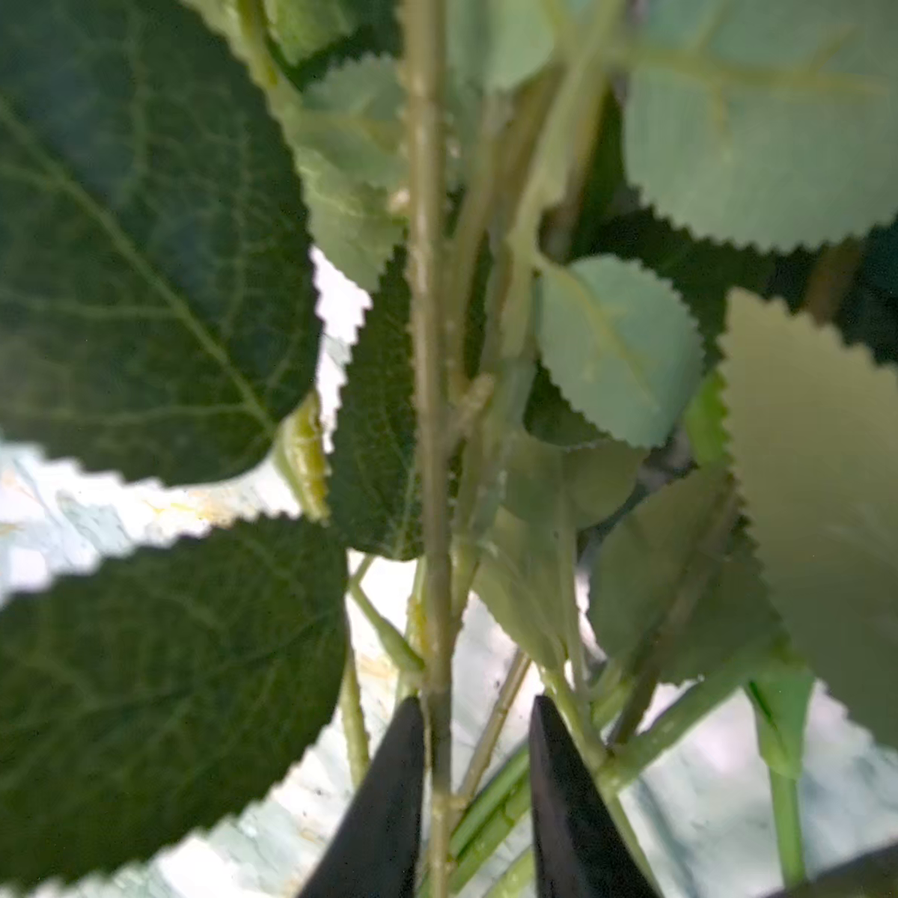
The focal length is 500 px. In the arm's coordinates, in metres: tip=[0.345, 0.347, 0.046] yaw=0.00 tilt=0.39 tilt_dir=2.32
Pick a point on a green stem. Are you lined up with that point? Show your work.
Green stem: pixel (786, 787)
Going straight down, the gripper lands at: (500, 630)
Gap right in the picture ≈ 0.064 m
Gap up in the picture ≈ -0.023 m
Picture right, in the arm's axes = (cos(yaw), sin(yaw)) = (cos(0.00), sin(0.00)) = (1.000, 0.000)
Picture up, in the arm's axes = (-sin(yaw), cos(yaw)) = (0.000, 1.000)
Move = gap right * picture right + gap up * picture up = 0.064 * (1.000, 0.000) + (-0.023) * (0.000, 1.000) = (0.064, -0.023) m
New position = tip + move = (0.345, 0.347) + (0.064, -0.023) = (0.409, 0.324) m
Distance to move = sqrt(0.064^2 + (-0.023)^2) = 0.068 m
Lined up (within 0.02 m)? 0.068 >= 0.02, so no
